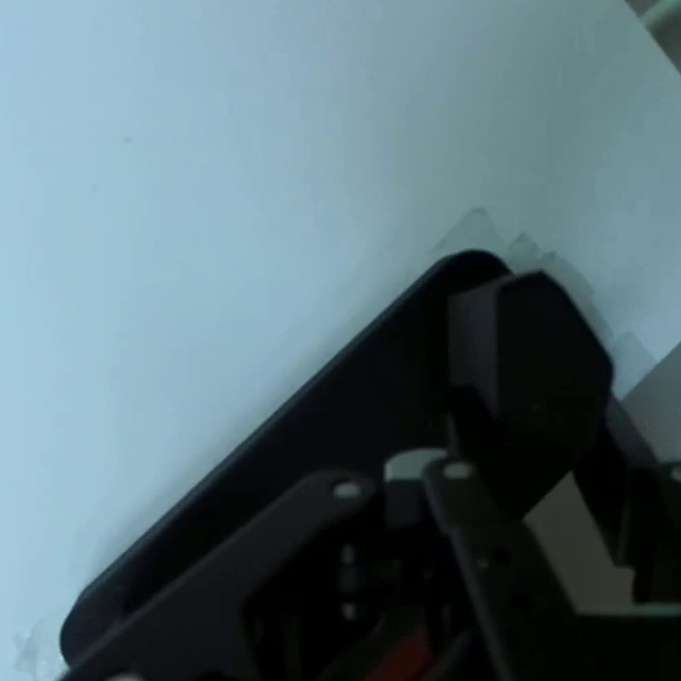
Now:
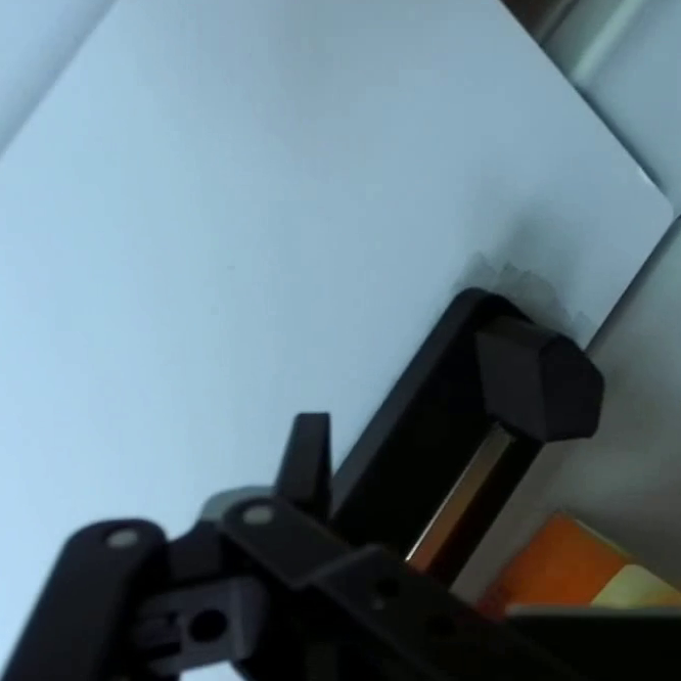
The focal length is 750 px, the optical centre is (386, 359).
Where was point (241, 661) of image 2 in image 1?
on the gripper
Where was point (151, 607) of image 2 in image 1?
on the gripper
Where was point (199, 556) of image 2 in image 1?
on the gripper
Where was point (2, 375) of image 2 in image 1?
out of view
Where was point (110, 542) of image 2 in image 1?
on the gripper
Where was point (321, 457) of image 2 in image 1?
on the gripper
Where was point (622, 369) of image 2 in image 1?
hidden
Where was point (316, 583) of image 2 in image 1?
on the gripper
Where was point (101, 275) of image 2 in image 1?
out of view
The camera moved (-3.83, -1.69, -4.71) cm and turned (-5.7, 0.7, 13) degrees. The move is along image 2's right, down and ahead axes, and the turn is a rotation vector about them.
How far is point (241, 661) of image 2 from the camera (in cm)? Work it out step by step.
In image 1: it moves with the camera, so can't triangulate
Estimated depth ≈ 11.6 cm
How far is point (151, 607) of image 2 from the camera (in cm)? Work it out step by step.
In image 1: it moves with the camera, so can't triangulate
Estimated depth ≈ 10.2 cm
